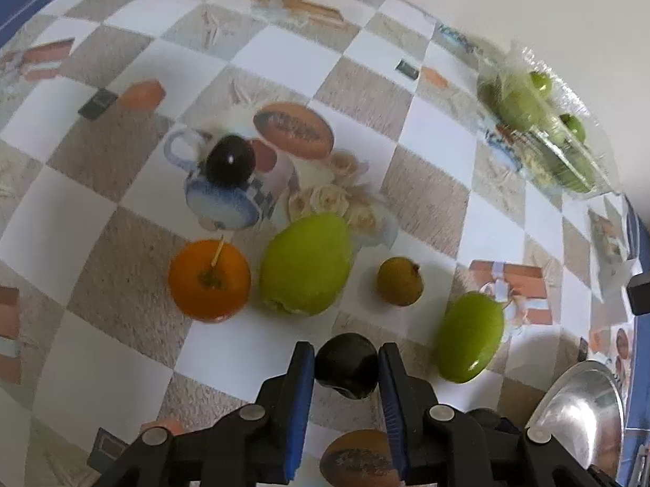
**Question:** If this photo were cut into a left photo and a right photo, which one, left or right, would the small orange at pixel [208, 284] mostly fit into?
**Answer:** left

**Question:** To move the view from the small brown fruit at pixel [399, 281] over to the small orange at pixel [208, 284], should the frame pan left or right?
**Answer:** left

